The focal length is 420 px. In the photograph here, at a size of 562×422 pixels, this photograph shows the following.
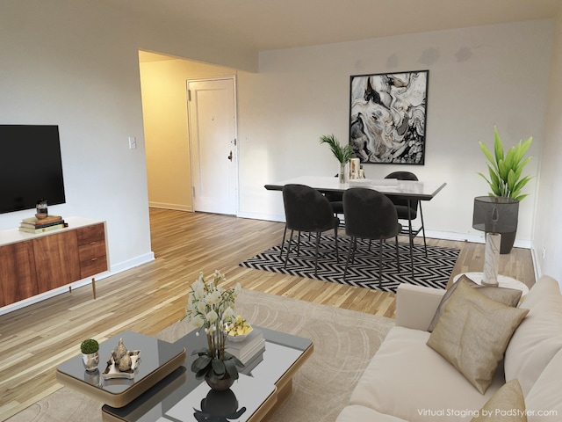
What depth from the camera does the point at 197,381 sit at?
76.9 inches

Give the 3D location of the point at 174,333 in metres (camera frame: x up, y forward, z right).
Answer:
(-0.87, 3.01, -0.76)

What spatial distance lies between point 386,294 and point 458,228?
2.26 meters

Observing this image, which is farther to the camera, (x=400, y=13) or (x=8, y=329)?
(x=400, y=13)

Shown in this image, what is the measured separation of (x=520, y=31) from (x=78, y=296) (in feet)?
17.7

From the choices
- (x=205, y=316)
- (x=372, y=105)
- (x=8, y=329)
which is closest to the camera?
(x=205, y=316)

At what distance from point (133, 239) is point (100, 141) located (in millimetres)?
1099

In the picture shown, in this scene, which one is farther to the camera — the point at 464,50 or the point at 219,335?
the point at 464,50

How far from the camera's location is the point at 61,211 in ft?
12.2

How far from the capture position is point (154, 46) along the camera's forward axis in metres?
4.48

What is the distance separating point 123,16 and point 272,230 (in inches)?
129

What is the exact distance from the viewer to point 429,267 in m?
4.35

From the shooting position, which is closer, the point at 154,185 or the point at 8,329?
the point at 8,329

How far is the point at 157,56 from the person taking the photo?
6398mm

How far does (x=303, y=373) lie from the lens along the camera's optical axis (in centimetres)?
252

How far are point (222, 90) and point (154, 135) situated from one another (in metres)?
1.68

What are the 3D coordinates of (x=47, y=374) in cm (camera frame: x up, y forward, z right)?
(-99, 255, -141)

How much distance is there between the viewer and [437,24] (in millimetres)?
4836

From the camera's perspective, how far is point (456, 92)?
5203 mm

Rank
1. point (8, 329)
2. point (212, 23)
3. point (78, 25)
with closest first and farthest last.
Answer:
point (8, 329) → point (78, 25) → point (212, 23)

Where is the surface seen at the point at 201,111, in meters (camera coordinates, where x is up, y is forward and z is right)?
(1.66, 7.04, -1.33)

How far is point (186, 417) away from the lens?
170cm

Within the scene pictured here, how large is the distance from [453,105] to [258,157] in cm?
293
